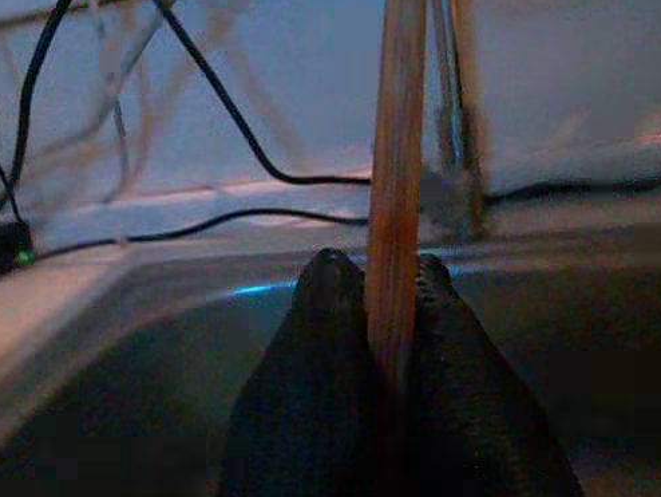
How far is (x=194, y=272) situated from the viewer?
385mm

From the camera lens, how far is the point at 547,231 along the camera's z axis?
34.3 cm

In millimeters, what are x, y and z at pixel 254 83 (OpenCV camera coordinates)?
(-59, -128, 411)

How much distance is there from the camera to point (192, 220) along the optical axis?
450mm

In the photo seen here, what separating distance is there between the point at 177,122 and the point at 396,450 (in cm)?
41.8

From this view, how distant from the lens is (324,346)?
0.217 feet

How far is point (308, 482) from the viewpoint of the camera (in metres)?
0.055

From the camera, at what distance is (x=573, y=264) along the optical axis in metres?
0.319

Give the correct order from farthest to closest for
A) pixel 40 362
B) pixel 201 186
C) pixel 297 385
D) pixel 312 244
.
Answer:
pixel 201 186 > pixel 312 244 > pixel 40 362 > pixel 297 385

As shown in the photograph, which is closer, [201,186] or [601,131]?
[601,131]

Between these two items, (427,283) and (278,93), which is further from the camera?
(278,93)

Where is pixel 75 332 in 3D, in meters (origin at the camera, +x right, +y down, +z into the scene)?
(-0.161, 0.053, 0.336)

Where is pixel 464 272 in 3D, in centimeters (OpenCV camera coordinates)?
(8.5, 1.5, 33.8)

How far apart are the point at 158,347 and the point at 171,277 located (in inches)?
2.07

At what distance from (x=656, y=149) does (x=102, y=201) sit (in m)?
0.457

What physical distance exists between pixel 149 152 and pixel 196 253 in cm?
11.5

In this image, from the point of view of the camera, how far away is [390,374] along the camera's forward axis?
0.071m

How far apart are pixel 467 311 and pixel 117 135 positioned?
44.6 centimetres

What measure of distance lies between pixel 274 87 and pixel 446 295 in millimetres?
362

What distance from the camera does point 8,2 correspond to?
0.391 metres

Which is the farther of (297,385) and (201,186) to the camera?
(201,186)

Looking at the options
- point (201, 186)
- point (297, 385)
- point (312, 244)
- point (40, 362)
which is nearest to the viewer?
point (297, 385)

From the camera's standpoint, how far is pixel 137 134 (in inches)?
17.85
